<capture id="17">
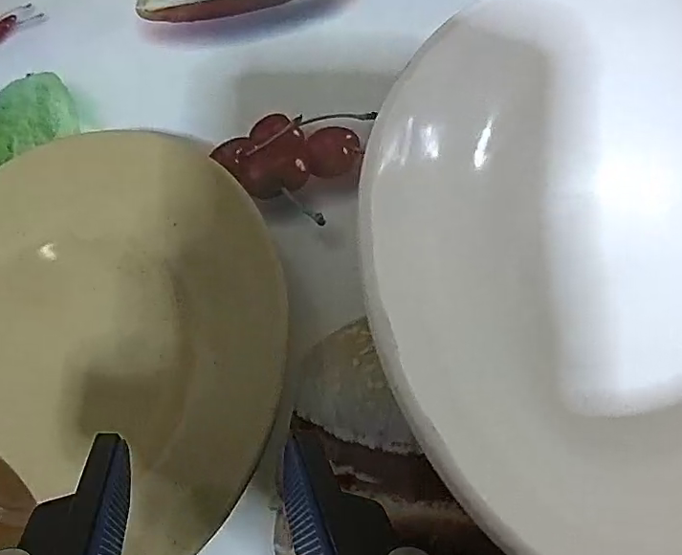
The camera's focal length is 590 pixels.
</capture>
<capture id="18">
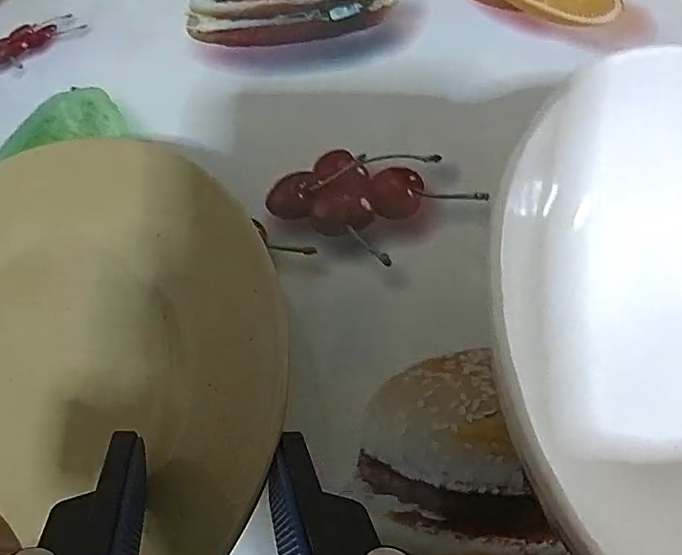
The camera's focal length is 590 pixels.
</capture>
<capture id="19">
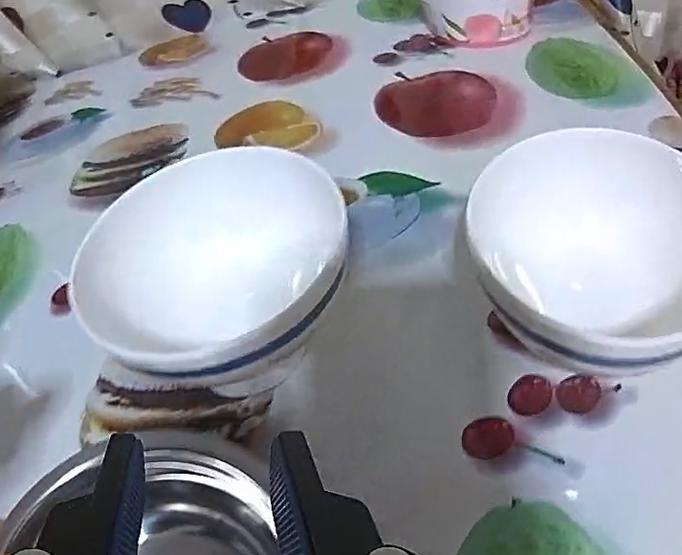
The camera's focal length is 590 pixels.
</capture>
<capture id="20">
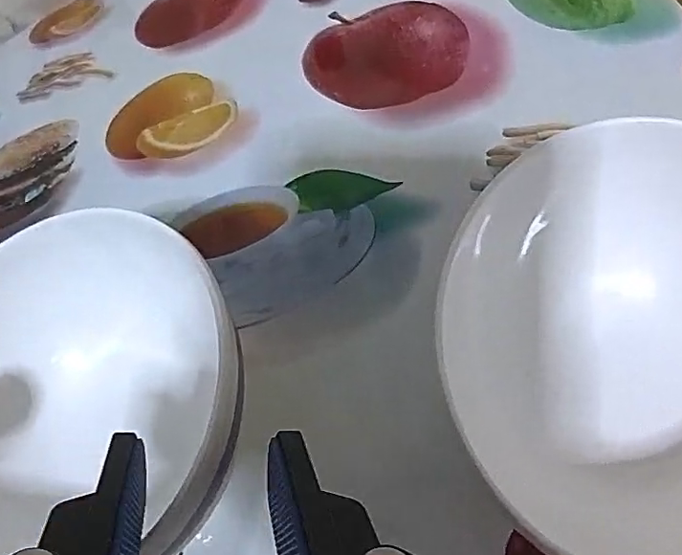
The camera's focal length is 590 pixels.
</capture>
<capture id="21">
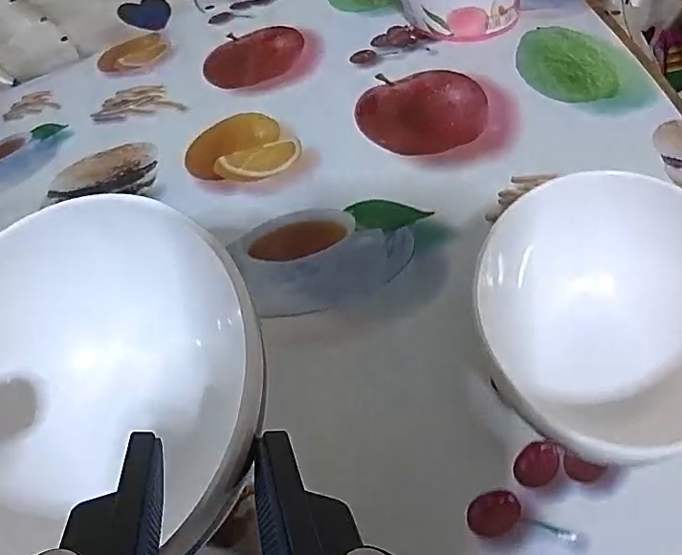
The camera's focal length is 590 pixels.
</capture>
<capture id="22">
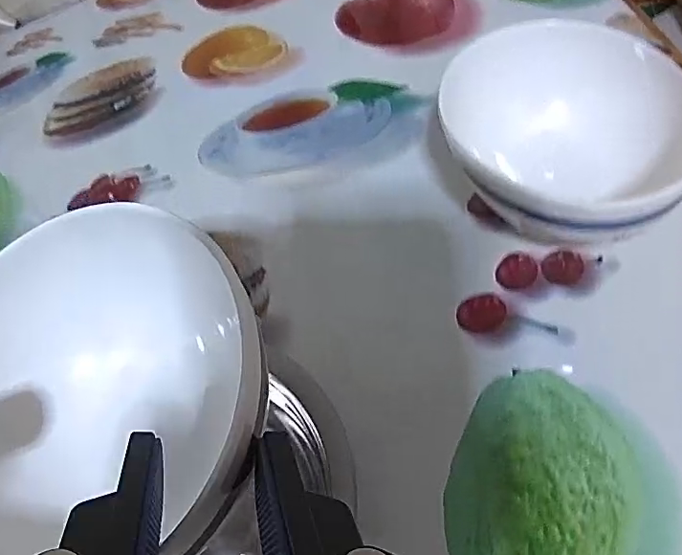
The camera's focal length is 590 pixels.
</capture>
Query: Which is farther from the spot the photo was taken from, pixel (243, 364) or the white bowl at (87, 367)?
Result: the white bowl at (87, 367)
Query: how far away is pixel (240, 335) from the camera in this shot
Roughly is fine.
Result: about 0.13 m
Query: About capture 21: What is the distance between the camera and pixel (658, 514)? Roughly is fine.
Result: about 0.19 m
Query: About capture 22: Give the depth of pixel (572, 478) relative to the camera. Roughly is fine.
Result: about 0.19 m
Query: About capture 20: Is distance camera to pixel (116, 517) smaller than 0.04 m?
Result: no
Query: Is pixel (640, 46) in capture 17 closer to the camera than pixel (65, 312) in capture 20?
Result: yes
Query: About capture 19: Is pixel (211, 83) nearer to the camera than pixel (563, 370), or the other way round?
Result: pixel (563, 370)
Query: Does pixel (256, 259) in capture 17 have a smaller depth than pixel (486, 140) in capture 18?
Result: yes
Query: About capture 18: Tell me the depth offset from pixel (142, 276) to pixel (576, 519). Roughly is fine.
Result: about -0.07 m
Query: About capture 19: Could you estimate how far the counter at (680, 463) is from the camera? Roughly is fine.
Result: about 0.19 m
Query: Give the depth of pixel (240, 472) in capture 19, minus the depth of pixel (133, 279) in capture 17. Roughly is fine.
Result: 0.04 m
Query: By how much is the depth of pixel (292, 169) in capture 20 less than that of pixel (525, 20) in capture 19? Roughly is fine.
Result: 0.17 m
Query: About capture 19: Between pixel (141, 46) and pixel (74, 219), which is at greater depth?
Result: pixel (141, 46)
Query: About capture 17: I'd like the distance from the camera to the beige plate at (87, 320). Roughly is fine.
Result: about 0.15 m
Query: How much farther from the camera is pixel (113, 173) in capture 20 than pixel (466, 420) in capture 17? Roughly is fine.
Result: 0.21 m
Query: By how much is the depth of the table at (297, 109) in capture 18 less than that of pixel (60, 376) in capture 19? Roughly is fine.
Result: 0.08 m
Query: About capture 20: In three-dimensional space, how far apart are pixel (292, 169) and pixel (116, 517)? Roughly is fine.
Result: about 0.18 m
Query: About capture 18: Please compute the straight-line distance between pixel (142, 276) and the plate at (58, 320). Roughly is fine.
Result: about 0.03 m
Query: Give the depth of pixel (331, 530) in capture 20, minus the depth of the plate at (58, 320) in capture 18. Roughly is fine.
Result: -0.06 m
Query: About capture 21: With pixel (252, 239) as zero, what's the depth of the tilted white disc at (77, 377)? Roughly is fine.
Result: about -0.15 m
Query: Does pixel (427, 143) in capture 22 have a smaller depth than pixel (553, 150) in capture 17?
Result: no
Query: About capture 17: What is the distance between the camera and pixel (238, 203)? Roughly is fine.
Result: about 0.14 m
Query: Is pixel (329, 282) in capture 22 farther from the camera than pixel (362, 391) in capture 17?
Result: yes
